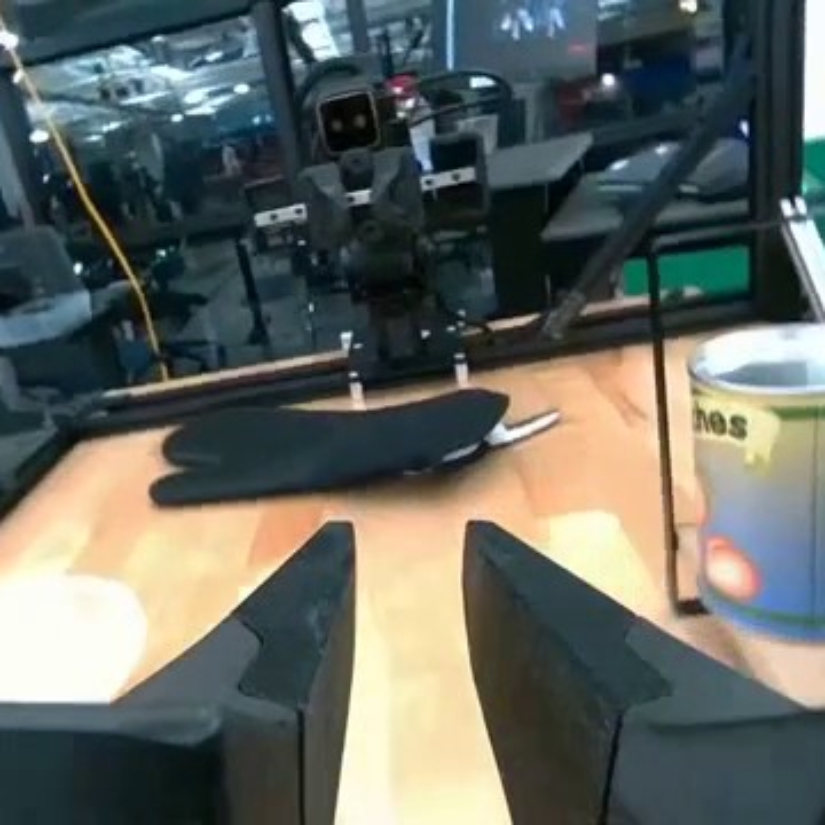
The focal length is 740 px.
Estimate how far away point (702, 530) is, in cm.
29.0
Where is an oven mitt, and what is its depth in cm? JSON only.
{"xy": [250, 454], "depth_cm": 63.4}
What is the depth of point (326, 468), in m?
0.56
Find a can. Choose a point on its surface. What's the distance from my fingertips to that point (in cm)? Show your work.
Where the fingertips would meet: pixel (405, 550), depth ≈ 11.0 cm
Can: pixel (796, 381), depth ≈ 25.4 cm
Ahead = object depth - fingertip depth = 25.4 - 11.0 = 14.4 cm
Right of the fingertips ≈ 14.9 cm
Down from the fingertips ≈ -3.3 cm
Total distance = sqrt(ahead^2 + right^2 + down^2) = sqrt(14.4^2 + 14.9^2 + (-3.3)^2) = 21.0 cm
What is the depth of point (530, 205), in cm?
103.8
